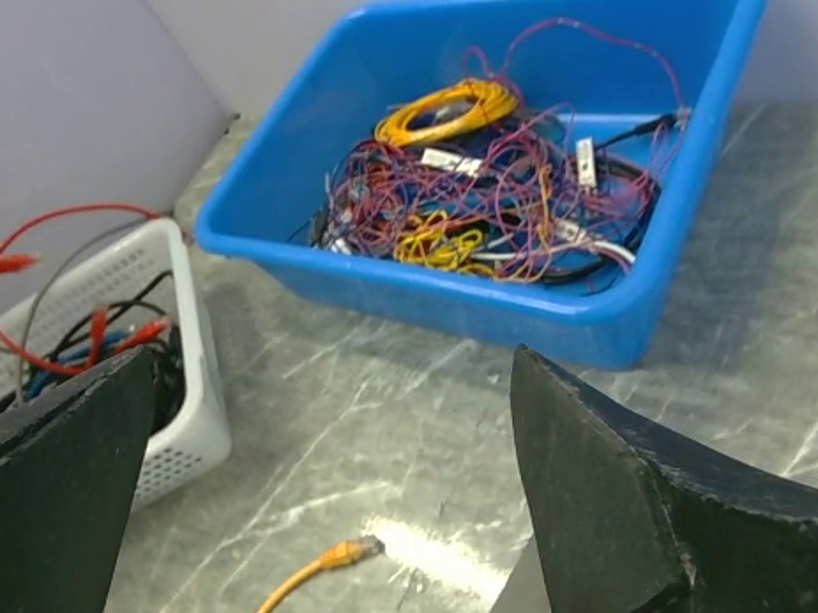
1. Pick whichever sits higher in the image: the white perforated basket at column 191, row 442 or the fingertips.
the fingertips
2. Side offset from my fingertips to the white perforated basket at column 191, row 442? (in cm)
11.9 centimetres to the left
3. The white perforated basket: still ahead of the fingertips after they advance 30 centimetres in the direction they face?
no
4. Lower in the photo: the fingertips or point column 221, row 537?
point column 221, row 537
